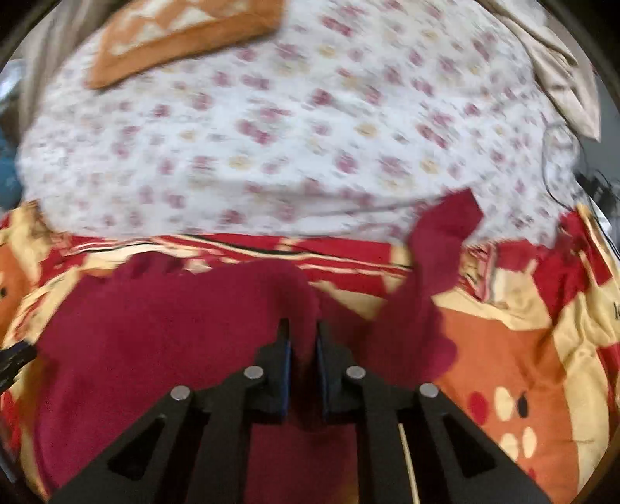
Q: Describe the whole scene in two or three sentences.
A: A black gripper reaches in from the bottom of the view toward a maroon cloth, part of which sticks up on the right. The cloth lies on a red, yellow and orange patterned fabric. Behind it is a large white bundle with a small flower print, with an orange and white patterned cloth on top.
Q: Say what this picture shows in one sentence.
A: A black two-fingered gripper is at a crumpled maroon cloth lying on a colorful patterned fabric, with a white floral bundle behind it.
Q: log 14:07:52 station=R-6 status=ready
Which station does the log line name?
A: R-6
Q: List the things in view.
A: Black gripper, maroon cloth, colorful patterned fabric, white floral bundle, orange and white cloth, beige cloth, dark cable
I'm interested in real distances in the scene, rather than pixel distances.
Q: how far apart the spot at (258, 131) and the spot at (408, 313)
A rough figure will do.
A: roughly 28 centimetres
